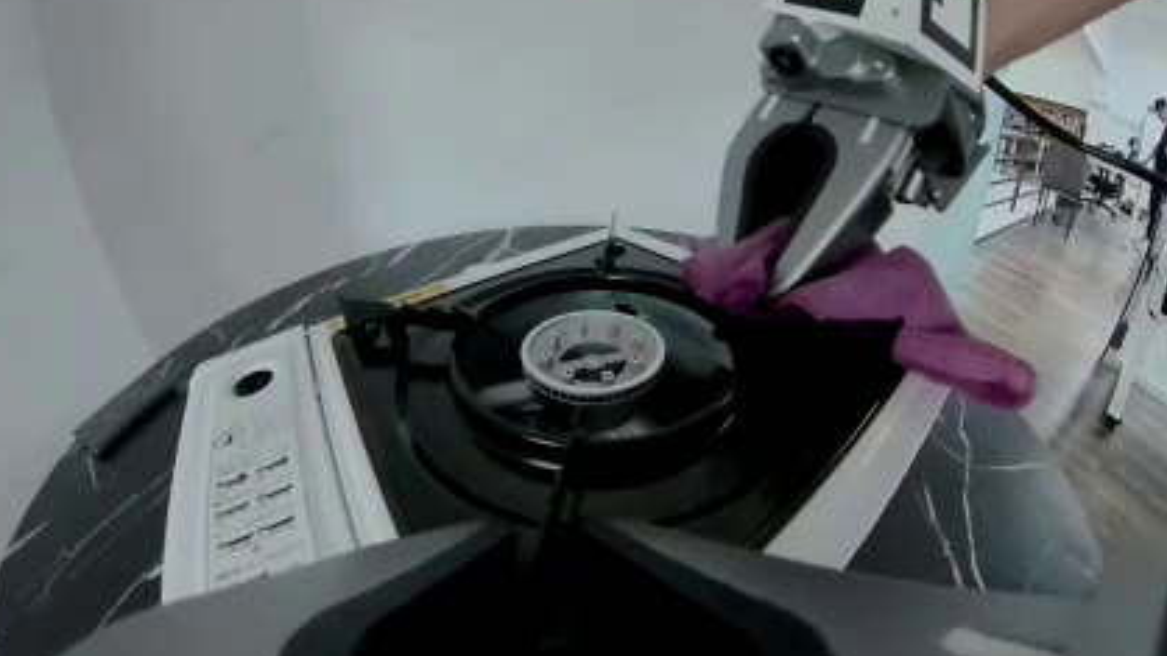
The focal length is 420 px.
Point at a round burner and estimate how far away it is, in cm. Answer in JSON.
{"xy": [590, 355], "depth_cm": 20.6}
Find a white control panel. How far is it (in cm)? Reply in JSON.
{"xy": [255, 470], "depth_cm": 14.0}
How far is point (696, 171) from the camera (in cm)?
93.8
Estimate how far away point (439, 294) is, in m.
0.262
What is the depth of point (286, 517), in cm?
12.2
